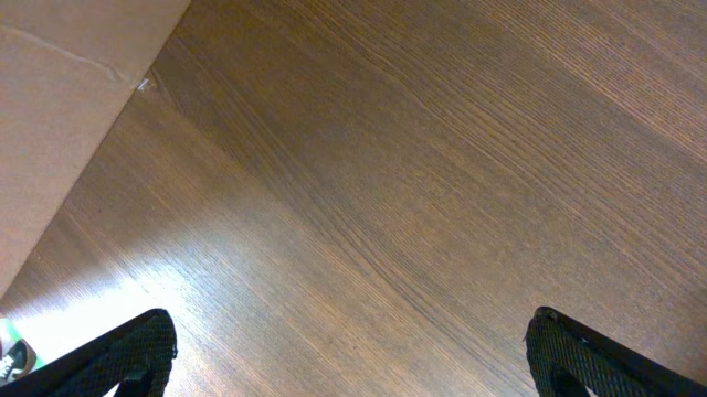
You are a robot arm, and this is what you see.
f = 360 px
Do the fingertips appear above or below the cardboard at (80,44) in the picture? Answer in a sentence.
The fingertips appear below the cardboard at (80,44) in the picture.
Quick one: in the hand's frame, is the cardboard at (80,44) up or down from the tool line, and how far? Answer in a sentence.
The TCP, moving up or down in the gripper's frame to center on the cardboard at (80,44), needs to go 0.055 m up.
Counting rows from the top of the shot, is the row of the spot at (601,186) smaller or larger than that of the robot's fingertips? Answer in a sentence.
The row number is smaller for the spot at (601,186).
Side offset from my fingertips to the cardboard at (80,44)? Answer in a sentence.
In the left-right direction, the cardboard at (80,44) is displaced from the claw by 0.281 m left.
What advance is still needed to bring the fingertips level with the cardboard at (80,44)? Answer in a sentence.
The approach-axis offset between the TCP and the cardboard at (80,44) is 0.322 m.
